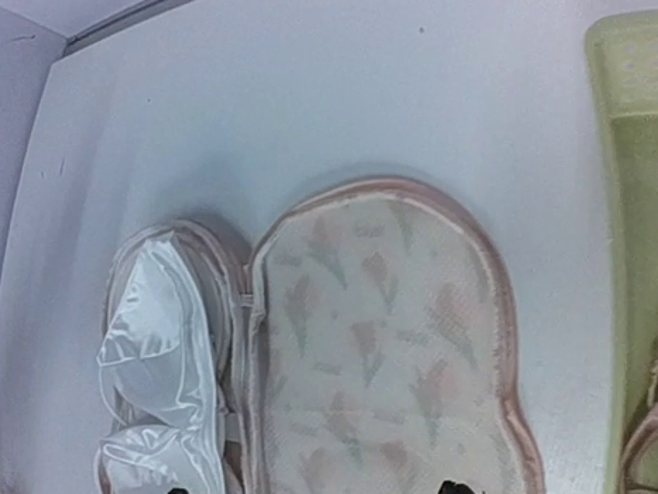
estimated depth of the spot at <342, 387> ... 31 cm.
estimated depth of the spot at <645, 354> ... 22 cm.
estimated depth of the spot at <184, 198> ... 42 cm.
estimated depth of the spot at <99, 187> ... 51 cm.
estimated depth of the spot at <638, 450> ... 20 cm.
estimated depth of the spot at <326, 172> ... 35 cm.
